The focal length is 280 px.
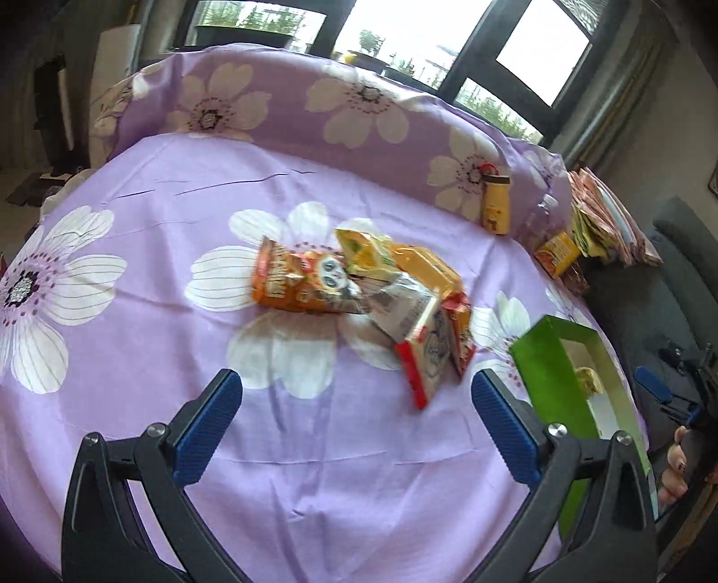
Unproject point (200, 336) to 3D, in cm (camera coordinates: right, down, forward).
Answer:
(-12.0, 3.2, 18.1)

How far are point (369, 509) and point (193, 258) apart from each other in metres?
0.250

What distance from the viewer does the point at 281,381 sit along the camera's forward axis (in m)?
0.188

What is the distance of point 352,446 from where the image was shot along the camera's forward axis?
17.3cm

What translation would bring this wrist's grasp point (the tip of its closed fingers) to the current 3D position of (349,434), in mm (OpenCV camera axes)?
(-7, 66, 48)

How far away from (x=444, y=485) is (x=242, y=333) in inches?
7.83

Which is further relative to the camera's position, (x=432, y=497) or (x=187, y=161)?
(x=187, y=161)

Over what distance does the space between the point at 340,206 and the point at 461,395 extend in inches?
11.37

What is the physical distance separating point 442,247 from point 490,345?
0.179 metres

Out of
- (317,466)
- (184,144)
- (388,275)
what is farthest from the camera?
(184,144)

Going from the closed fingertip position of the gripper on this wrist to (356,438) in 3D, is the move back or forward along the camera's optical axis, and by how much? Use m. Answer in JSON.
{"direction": "forward", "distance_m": 0.048}

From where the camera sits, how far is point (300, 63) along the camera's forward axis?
15.76 inches

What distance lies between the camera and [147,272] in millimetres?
188

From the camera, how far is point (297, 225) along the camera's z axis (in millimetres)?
311

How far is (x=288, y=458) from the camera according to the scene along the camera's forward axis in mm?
151

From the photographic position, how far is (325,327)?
0.237 metres

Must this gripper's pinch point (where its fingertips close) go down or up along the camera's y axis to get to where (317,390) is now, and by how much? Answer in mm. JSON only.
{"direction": "down", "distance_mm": 37}

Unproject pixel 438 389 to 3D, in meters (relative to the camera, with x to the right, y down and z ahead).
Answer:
(0.072, 0.088, 0.236)

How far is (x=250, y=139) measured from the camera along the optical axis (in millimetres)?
440

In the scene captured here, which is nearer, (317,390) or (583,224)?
(317,390)

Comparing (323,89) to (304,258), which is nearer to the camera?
(304,258)

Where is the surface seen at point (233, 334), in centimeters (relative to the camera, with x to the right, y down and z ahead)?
(-9.7, 3.2, 19.5)

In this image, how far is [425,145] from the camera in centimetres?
50.9

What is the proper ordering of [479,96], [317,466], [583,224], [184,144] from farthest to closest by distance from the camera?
[479,96], [583,224], [184,144], [317,466]

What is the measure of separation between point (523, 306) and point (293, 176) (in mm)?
421

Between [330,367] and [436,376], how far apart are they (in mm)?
94

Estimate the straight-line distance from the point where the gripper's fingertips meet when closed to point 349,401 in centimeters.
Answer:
8.2
